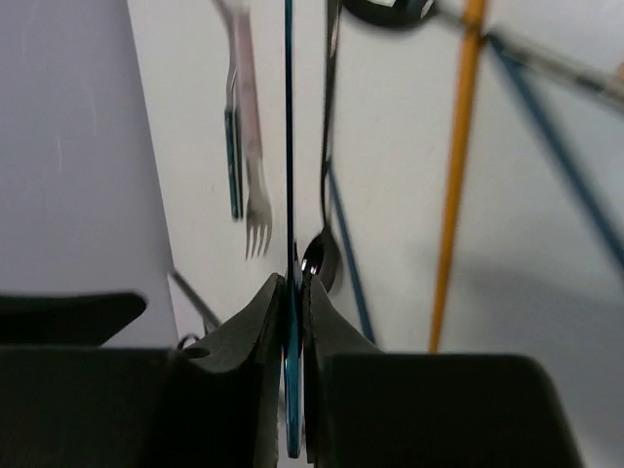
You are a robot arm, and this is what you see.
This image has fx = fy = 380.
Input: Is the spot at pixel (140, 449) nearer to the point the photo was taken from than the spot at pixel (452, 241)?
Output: Yep.
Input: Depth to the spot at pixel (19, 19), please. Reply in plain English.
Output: The distance from the camera to the spot at pixel (19, 19) is 20.6 inches.
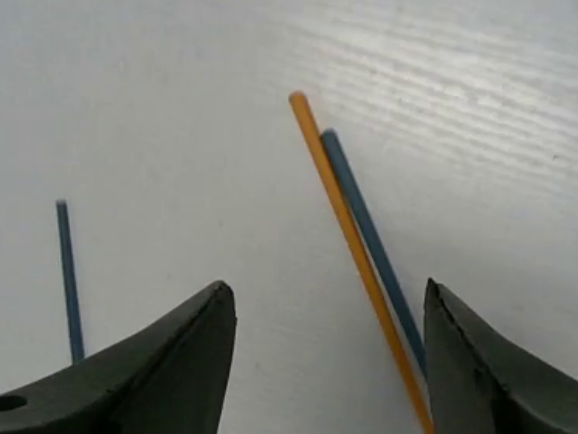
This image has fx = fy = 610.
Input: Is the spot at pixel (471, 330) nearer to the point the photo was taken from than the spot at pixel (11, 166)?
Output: Yep.
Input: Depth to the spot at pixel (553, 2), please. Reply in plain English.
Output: The distance from the camera to the spot at pixel (553, 2) is 9.8 inches.
